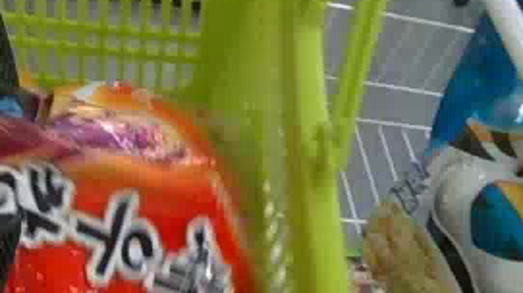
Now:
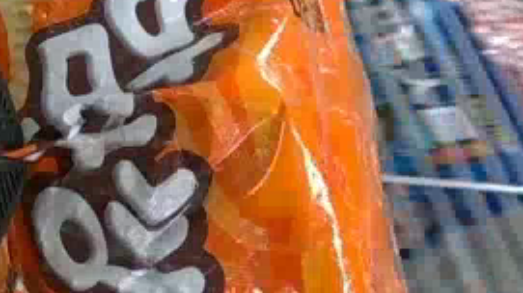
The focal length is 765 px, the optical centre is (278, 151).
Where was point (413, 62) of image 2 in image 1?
out of view
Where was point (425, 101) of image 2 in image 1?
out of view
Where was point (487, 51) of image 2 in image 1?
out of view
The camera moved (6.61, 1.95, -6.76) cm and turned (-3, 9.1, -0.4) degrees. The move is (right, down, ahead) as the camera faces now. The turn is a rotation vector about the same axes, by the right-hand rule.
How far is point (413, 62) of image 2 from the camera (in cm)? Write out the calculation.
Same point in image 1: out of view, so can't triangulate
Depth ≈ 49.6 cm
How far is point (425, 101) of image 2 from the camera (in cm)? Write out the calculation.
Same point in image 1: out of view, so can't triangulate
Depth ≈ 48.4 cm
